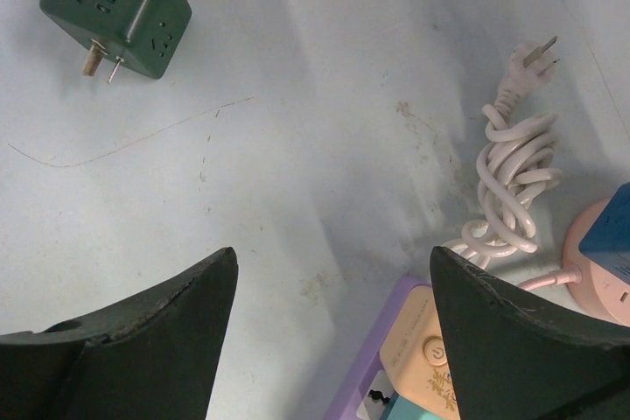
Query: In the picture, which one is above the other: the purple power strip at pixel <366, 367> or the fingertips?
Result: the fingertips
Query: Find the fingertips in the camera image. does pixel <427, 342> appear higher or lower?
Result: lower
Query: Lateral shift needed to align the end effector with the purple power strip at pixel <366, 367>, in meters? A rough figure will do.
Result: 0.02 m right
